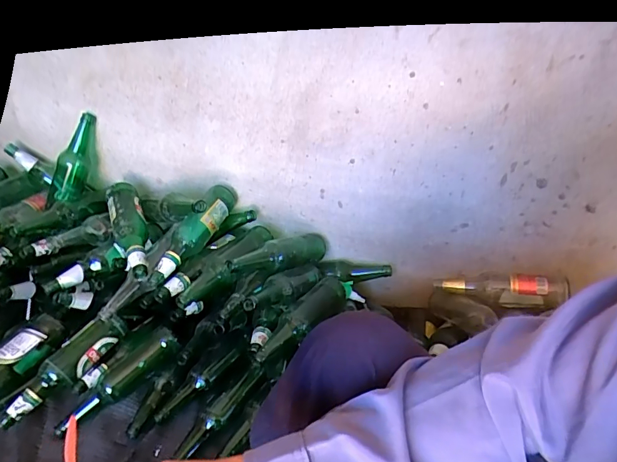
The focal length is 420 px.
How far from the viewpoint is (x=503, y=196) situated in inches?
32.15

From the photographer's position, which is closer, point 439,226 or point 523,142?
point 523,142

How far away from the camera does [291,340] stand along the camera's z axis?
2.624ft

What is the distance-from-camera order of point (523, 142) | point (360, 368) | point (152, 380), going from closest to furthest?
point (360, 368), point (523, 142), point (152, 380)

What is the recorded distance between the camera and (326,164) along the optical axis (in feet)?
2.852

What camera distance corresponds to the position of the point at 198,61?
2.652 ft

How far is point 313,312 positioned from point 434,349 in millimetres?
249

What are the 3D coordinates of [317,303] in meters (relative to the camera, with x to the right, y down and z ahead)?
(0.018, 0.147, 0.859)

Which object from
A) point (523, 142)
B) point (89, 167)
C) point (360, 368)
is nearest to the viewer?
point (360, 368)

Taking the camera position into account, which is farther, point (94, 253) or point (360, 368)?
point (94, 253)

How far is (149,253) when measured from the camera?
3.133ft

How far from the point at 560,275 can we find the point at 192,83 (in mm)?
833

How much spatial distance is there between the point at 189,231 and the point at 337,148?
1.182 ft

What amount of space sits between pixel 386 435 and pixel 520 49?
682 millimetres

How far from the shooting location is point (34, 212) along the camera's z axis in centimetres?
96.0

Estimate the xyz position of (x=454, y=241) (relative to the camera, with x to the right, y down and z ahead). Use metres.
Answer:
(0.309, 0.023, 0.893)

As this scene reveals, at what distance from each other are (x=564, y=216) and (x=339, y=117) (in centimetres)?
47.2

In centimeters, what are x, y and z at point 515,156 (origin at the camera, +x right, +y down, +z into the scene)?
(38.1, -13.8, 77.8)

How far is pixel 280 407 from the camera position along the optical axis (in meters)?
0.499

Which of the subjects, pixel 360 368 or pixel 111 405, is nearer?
pixel 360 368

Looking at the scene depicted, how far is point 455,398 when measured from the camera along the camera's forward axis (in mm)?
334

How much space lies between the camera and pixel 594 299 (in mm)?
314

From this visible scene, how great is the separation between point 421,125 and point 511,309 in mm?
422
